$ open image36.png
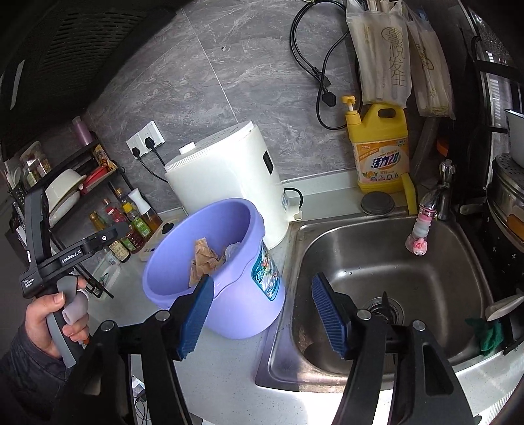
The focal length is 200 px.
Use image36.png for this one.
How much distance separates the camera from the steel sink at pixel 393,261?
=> 0.428 m
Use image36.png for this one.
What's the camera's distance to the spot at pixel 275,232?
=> 0.429 m
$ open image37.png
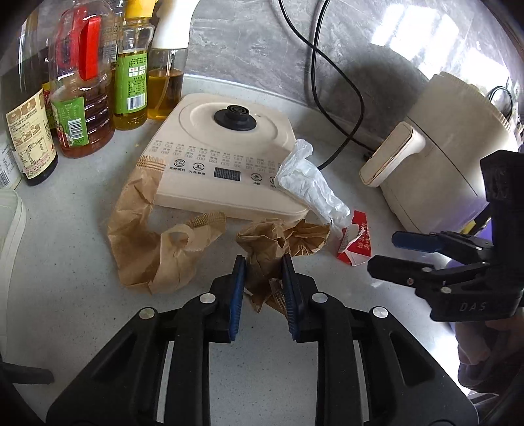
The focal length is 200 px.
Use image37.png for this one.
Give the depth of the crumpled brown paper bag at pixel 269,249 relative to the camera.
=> 0.116 m
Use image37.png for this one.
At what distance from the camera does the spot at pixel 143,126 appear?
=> 0.226 m
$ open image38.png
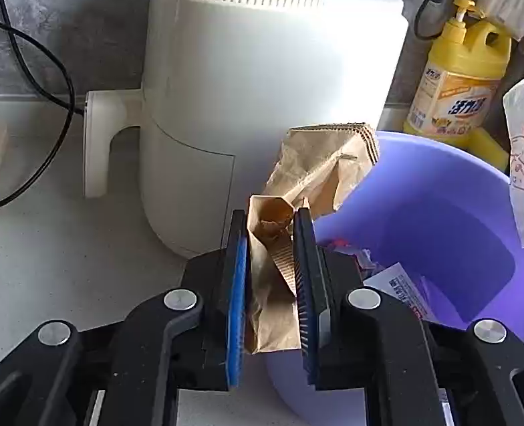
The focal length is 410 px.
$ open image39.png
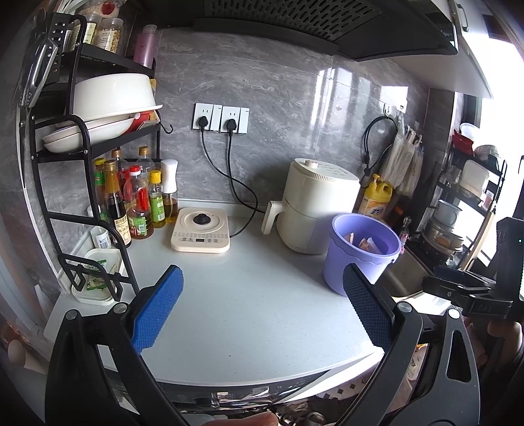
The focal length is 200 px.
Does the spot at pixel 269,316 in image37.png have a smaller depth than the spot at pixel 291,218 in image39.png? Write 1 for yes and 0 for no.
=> 1
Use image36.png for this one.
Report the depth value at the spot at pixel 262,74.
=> 0.386 m
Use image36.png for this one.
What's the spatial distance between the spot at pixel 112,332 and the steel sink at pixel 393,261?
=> 0.544 m
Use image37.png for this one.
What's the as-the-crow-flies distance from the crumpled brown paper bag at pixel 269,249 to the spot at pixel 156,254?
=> 0.074 m
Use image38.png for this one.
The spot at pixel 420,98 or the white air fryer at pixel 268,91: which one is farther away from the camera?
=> the spot at pixel 420,98
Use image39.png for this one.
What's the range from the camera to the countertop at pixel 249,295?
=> 0.441 m
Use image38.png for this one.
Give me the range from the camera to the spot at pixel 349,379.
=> 0.073 m
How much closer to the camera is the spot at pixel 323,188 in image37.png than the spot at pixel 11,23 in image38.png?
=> 0.170 m
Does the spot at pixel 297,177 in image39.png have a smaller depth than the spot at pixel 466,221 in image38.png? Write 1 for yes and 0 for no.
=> 0
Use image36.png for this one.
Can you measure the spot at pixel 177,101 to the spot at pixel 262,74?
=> 0.259 m
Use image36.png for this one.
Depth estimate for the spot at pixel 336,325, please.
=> 0.074 m
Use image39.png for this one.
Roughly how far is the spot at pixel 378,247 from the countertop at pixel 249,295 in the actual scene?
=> 0.378 m
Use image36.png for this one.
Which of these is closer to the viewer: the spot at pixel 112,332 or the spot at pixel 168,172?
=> the spot at pixel 112,332
